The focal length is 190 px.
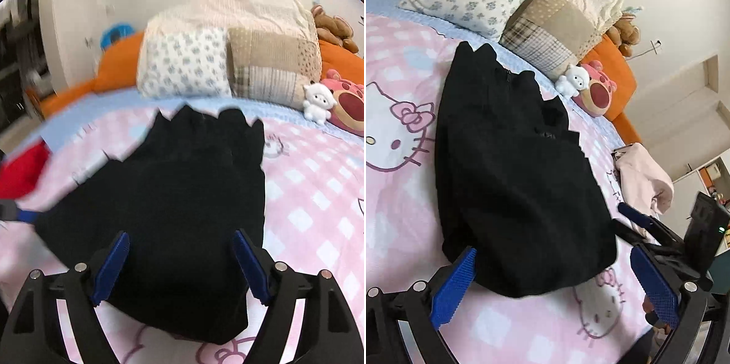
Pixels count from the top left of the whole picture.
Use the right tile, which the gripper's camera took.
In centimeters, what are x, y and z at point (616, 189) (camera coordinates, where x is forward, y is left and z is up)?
(57.0, -21.4, -2.1)

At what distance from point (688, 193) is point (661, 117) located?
3.419ft

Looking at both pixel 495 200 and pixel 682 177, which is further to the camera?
pixel 682 177

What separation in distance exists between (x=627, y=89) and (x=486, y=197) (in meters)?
1.275

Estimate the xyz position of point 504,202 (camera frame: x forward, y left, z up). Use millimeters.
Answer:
(157, 37, -17)

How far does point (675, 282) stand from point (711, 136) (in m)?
2.805

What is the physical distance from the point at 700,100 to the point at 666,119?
0.642 metres

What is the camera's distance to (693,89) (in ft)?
5.429

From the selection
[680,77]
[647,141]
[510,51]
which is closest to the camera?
[510,51]

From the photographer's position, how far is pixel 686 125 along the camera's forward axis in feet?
6.676

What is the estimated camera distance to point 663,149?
2.272 meters

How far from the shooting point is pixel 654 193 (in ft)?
1.870

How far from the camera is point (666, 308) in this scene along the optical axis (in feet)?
0.191

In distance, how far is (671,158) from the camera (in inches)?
84.83

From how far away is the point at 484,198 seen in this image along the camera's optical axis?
0.157 m

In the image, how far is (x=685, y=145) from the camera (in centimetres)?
205.3

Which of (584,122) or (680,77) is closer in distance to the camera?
(584,122)

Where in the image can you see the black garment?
[518,179]

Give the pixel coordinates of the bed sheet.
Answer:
(367, 198)
